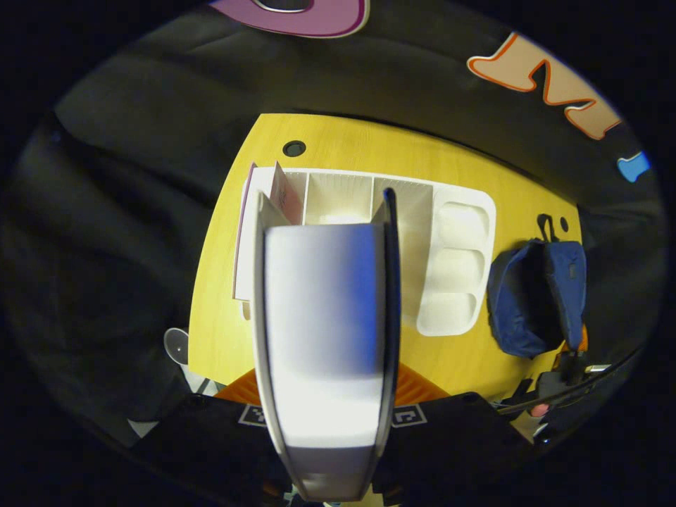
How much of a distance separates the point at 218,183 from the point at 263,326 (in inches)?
28.26

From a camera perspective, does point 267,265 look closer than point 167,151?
Yes

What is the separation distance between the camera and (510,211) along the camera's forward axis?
1.556 feet

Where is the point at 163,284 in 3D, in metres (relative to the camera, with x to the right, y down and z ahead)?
(-0.645, 0.126, 0.643)

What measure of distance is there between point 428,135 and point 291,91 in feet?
1.21

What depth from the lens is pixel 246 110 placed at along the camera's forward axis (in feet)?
1.39

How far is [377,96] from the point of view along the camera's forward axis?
327 millimetres

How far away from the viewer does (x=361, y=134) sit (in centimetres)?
49.3

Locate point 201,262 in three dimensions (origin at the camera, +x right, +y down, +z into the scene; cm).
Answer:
(-31.6, 2.1, 45.5)

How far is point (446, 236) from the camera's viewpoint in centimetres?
28.5

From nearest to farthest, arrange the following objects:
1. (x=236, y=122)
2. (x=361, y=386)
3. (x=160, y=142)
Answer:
(x=361, y=386) → (x=160, y=142) → (x=236, y=122)

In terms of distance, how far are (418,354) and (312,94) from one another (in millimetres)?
677

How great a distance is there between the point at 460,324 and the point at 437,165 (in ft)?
1.40

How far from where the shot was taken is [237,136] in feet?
1.69

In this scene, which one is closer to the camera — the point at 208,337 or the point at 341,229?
the point at 341,229

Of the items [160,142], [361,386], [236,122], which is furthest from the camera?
[236,122]

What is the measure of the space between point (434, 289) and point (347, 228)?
0.26 m

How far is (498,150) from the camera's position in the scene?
0.39 m

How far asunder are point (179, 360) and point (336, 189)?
1.13 meters

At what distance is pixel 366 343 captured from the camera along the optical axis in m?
0.07

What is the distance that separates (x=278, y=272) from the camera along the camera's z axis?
7.0cm

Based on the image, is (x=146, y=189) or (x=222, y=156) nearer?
(x=146, y=189)

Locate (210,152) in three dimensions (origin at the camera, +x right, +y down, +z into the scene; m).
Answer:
(-0.354, -0.326, 0.500)
